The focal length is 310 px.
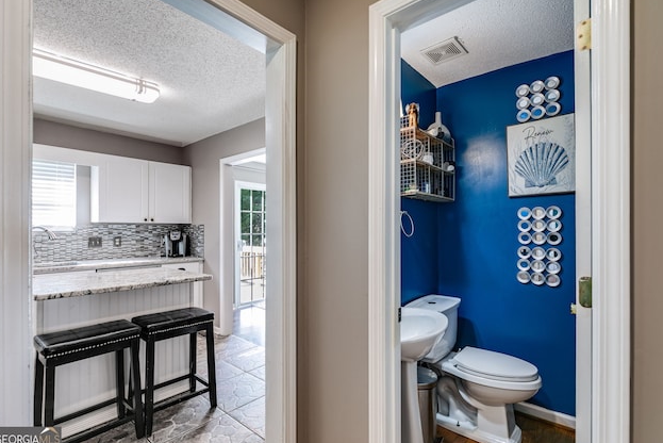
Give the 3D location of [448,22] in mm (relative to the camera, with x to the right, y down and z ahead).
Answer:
(676, -1145, 1758)

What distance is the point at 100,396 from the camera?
78.3 inches

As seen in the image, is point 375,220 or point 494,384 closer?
point 375,220

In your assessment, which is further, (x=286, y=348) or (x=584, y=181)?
(x=286, y=348)

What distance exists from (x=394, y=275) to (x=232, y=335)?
315cm

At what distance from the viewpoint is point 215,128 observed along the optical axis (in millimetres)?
3590

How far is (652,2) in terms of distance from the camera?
66cm

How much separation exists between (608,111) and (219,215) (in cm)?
361

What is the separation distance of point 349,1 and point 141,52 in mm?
1562

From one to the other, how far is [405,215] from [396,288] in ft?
3.69

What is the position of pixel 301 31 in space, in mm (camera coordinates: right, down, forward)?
(-134, -859, 1384)

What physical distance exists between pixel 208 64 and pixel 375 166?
1.74 m

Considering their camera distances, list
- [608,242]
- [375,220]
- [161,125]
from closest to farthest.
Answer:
[608,242] < [375,220] < [161,125]

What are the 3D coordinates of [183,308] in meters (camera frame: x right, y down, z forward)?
(-1.12, 0.66, 2.32)

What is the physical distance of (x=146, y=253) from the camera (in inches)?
158

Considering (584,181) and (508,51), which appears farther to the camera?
(508,51)

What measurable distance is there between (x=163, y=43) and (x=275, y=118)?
1.21m

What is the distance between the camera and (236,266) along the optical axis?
4.81 metres

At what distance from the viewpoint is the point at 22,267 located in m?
0.71

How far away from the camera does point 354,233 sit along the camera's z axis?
1194 mm

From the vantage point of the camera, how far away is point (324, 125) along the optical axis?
1.31 meters

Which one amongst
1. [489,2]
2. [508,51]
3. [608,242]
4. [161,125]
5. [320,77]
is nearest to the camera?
[608,242]

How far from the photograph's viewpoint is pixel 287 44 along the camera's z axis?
1.31 meters
